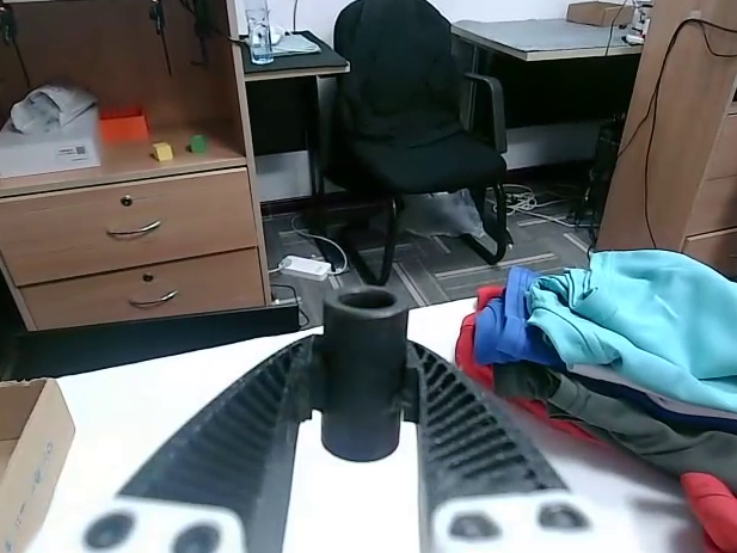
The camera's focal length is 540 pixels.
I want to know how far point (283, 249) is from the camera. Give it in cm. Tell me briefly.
Looks like 206 cm.
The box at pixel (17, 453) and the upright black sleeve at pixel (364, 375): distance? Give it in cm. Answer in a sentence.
That's roughly 29 cm.
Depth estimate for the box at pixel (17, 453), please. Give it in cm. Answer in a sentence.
It's 32 cm away.
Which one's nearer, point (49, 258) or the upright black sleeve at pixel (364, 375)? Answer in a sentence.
I'd say the upright black sleeve at pixel (364, 375).
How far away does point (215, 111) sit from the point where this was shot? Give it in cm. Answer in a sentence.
The camera is 140 cm from point (215, 111).
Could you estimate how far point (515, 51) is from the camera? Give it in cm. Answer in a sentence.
It's roughly 177 cm from the lens.
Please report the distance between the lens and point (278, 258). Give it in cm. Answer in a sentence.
Point (278, 258) sits about 200 cm away.
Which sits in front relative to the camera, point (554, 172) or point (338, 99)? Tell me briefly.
point (338, 99)
